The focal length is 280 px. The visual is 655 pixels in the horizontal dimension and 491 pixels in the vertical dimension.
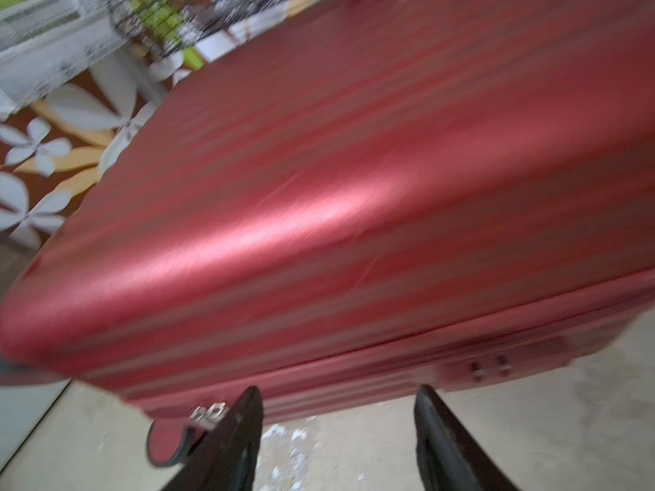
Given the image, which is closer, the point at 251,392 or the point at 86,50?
the point at 251,392

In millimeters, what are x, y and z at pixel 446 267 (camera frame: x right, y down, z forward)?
(54, 9, 125)

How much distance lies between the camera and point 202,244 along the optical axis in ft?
0.424

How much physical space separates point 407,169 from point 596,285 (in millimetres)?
122

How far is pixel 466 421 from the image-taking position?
246 mm

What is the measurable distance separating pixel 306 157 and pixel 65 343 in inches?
6.63

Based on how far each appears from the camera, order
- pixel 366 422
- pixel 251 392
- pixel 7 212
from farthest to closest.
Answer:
pixel 7 212 > pixel 366 422 > pixel 251 392

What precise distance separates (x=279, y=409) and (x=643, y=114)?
0.265m

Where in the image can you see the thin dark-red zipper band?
(391, 359)

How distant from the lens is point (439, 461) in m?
0.075

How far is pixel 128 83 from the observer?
67.1cm

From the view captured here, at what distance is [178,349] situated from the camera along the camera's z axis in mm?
163

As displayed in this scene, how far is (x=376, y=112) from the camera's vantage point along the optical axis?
13.1 centimetres

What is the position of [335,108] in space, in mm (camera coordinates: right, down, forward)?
(5, -70, 151)

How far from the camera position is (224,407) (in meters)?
0.206

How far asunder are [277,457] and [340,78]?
33.0cm

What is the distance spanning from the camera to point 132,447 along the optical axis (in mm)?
364

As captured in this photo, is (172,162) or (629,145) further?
(172,162)
